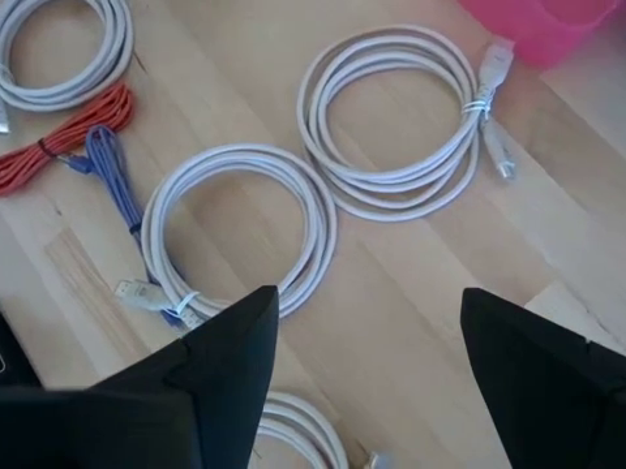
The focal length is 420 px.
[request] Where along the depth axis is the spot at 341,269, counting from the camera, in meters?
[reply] 0.327
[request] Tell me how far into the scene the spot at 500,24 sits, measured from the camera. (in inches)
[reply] 12.2
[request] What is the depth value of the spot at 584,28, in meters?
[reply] 0.252
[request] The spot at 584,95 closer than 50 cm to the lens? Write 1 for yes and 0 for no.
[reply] 1
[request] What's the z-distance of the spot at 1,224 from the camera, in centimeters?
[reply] 39.6
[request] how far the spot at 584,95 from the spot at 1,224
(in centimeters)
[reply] 50.6
